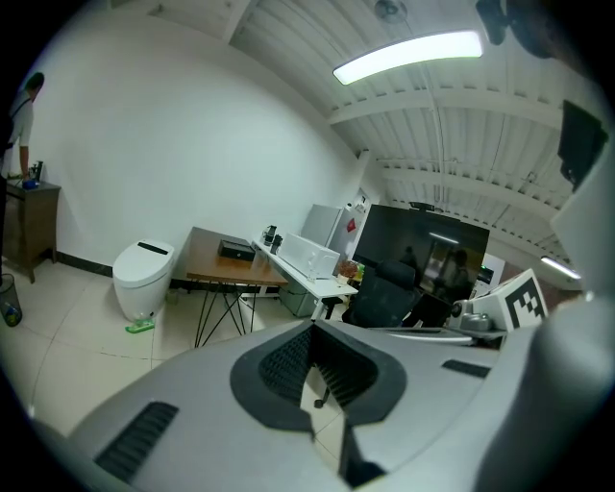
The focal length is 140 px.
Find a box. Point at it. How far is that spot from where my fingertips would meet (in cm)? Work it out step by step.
Where the fingertips would meet: at (321, 315), depth: about 11.0 cm
Box: at (235, 250), depth: about 92.0 cm
Forward = object depth - fingertip depth = 92.0 - 11.0 = 81.0 cm
Right of the fingertips: about -51.6 cm
Down from the fingertips: about -4.2 cm
Straight-line distance = sqrt(forward^2 + right^2 + down^2) = sqrt(81.0^2 + (-51.6)^2 + (-4.2)^2) = 96.1 cm
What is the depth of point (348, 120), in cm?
171.4
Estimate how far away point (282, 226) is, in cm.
186.4
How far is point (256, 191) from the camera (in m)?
1.499
